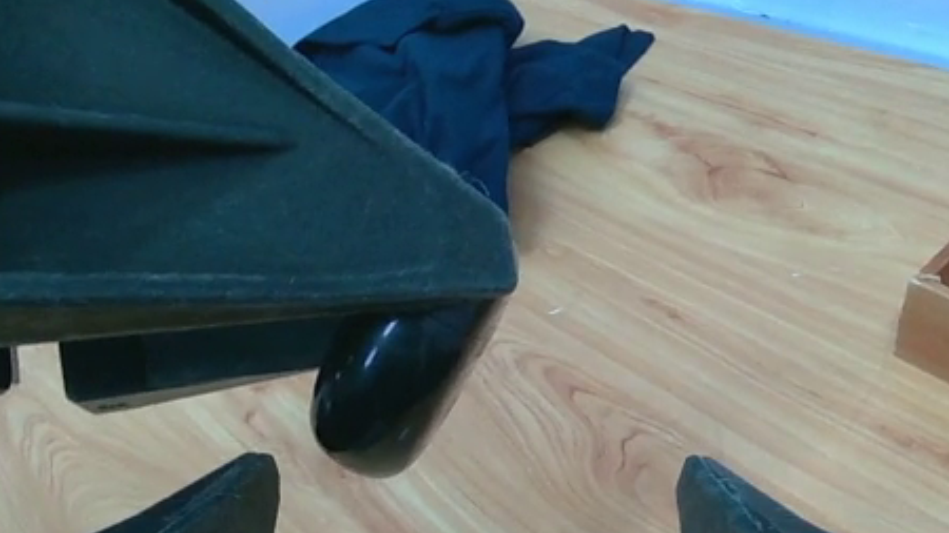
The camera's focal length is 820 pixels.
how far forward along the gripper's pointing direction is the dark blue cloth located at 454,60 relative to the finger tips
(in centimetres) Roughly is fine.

39 centimetres.

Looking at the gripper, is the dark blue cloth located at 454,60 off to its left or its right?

Left.

